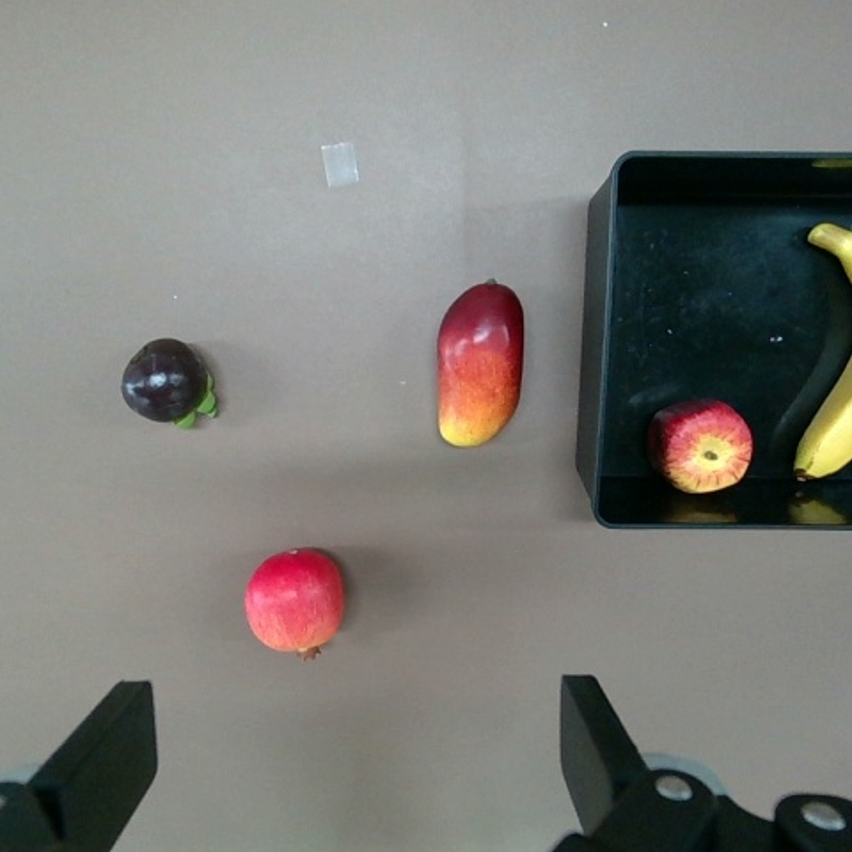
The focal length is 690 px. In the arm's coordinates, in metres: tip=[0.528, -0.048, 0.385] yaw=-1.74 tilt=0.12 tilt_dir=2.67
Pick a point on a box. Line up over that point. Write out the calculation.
Box: at (599, 339)
Going straight down, the gripper lands at: (408, 413)
Error right in the picture ≈ 0.129 m
Error up in the picture ≈ 0.062 m
Picture right, in the arm's axes = (cos(yaw), sin(yaw)) = (cos(-1.74), sin(-1.74)) = (-0.168, -0.986)
Picture up, in the arm's axes = (-sin(yaw), cos(yaw)) = (0.986, -0.168)
Move = error right · picture right + error up · picture up = 0.129 · (-0.168, -0.986) + 0.062 · (0.986, -0.168) = (0.039, -0.138) m
Target = tip + move = (0.528, -0.048) + (0.039, -0.138) = (0.567, -0.186) m
Length of the move = √(0.039² + (-0.138)²) = 0.143 m
Lined up already (within 0.02 m)? 0.143 ≥ 0.02, so no
